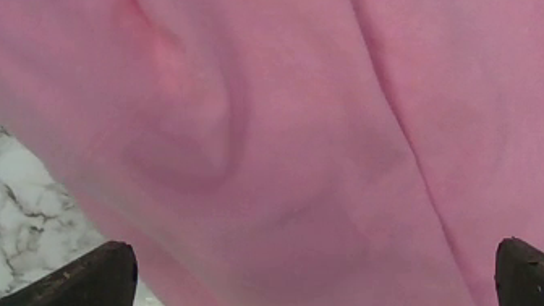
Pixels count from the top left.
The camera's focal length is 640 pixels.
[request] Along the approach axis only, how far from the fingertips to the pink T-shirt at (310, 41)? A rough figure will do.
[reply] 10 cm
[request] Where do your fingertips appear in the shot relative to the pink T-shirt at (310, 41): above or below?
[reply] Below
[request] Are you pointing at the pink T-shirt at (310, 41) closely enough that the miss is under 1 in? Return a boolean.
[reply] True
